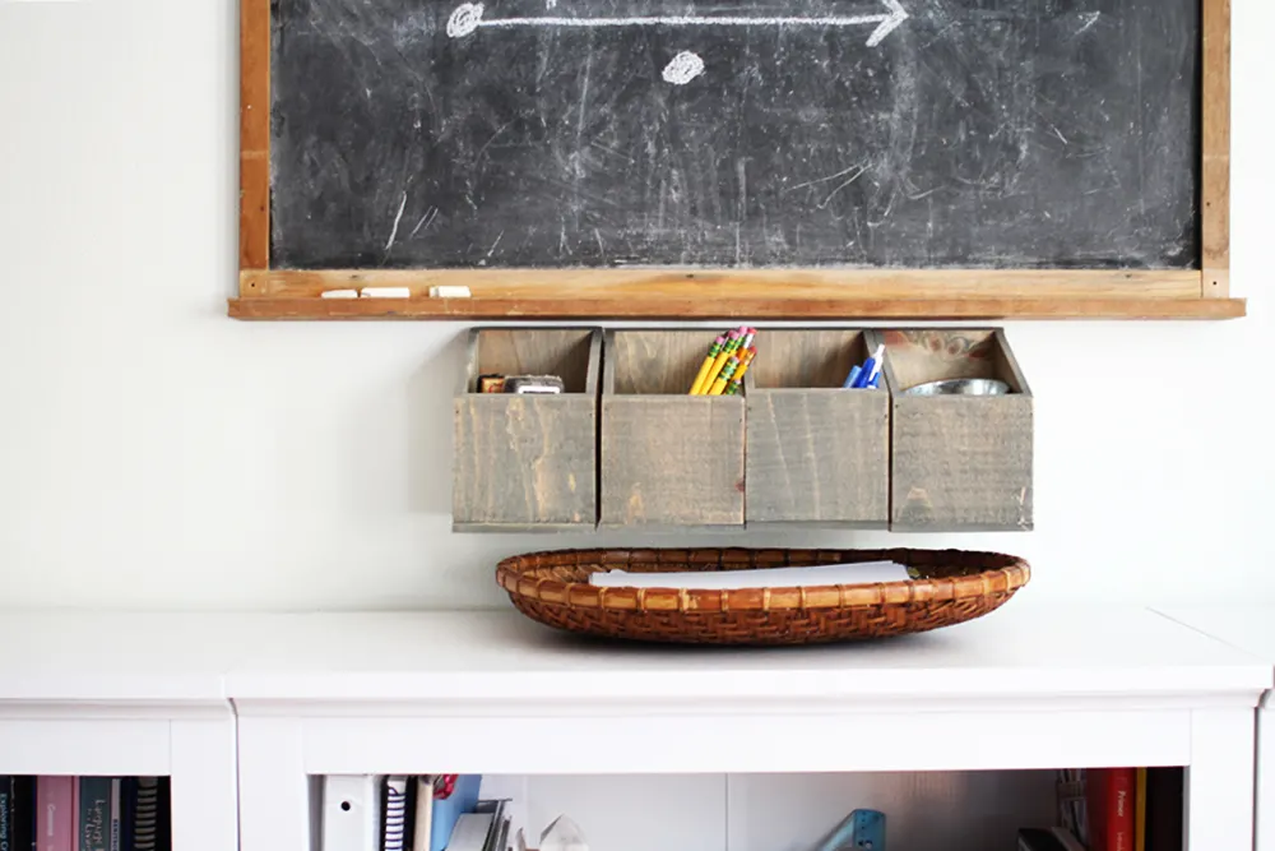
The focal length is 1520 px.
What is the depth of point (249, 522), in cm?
146.9
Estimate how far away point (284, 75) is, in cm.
145.7
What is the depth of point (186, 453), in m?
1.467
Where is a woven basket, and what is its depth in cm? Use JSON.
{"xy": [756, 606], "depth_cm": 119.4}
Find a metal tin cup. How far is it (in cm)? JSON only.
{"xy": [960, 387], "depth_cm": 141.3}
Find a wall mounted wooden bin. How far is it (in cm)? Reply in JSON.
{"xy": [528, 433], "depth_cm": 135.0}
